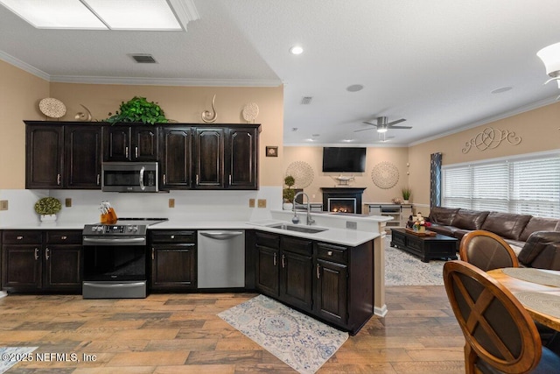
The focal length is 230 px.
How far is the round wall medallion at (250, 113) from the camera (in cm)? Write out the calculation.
Opposite edges: (250, 102), (250, 122)
Actual span ≈ 31.4 cm
Span in pixels = 122 - 102 = 20 px
Distance from the camera = focal length · actual span / span in pixels = 230 · 31.4 / 20 = 361.1 cm
